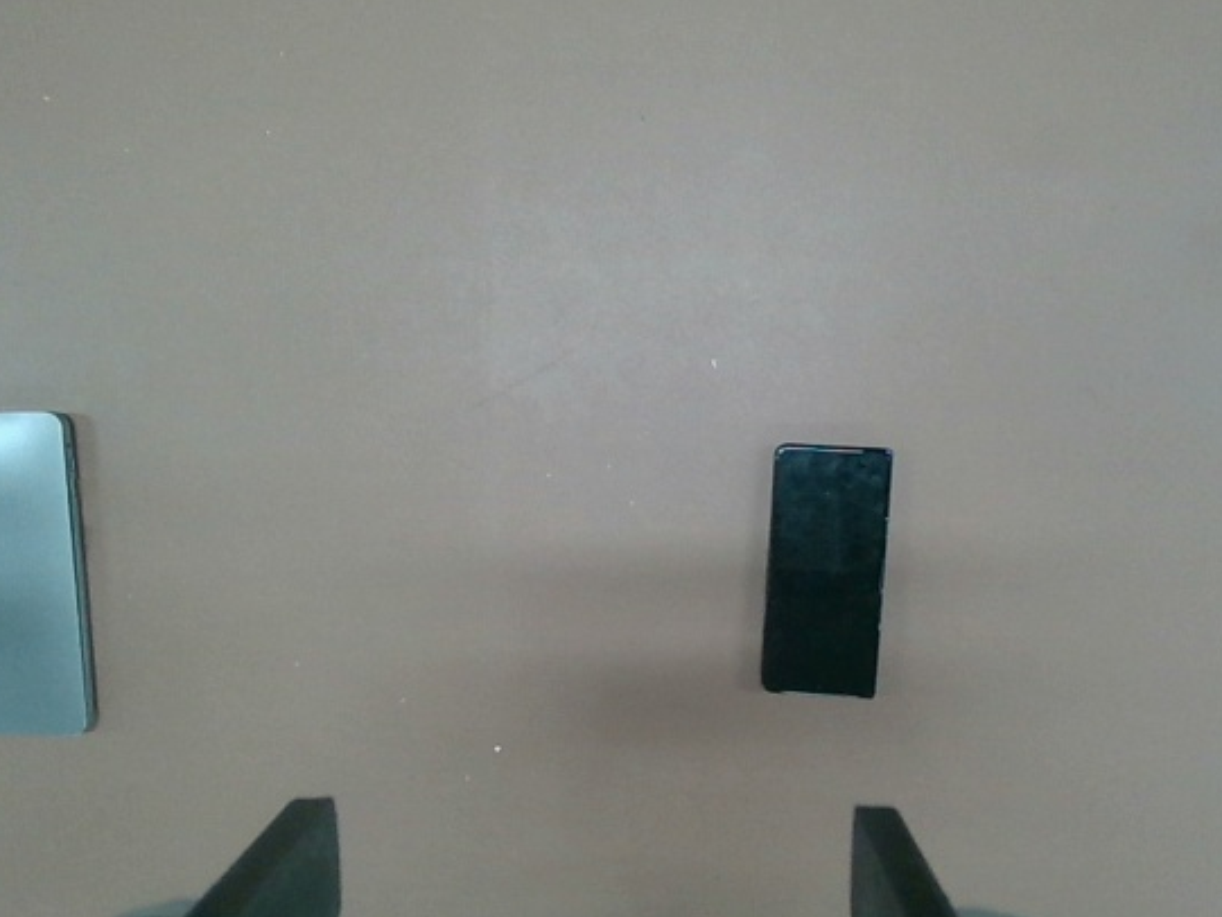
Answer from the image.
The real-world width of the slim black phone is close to 2.8 inches.
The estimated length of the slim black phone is 6.1 inches.
